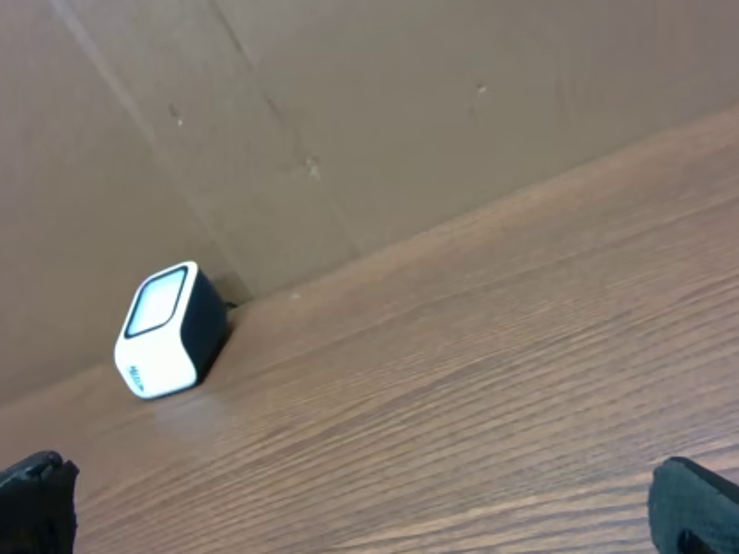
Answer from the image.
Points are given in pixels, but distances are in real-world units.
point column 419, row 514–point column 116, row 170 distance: 51.4 centimeters
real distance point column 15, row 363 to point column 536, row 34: 80.7 centimeters
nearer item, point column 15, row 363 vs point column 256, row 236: point column 256, row 236
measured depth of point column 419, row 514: 31.9 centimeters
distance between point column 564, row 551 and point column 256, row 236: 49.2 centimeters
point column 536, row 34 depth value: 52.2 centimeters
